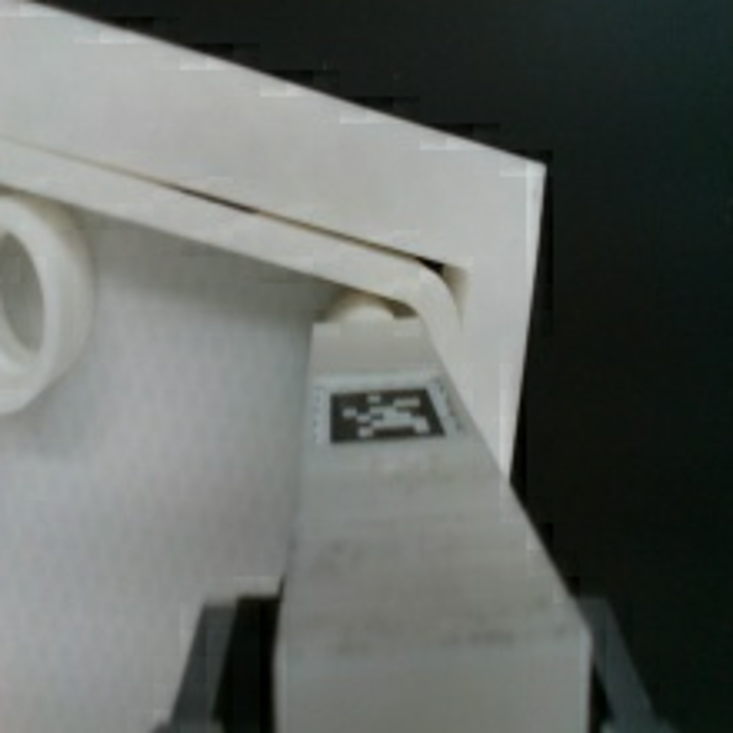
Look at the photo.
[INFO] depth reading for the point at 634,61: 0.180 m
[INFO] the point at 278,298 depth estimate: 0.174 m
[INFO] more remote of the point at 438,311 and the point at 358,371: The point at 438,311
[INFO] camera depth of the point at 141,444: 0.175 m
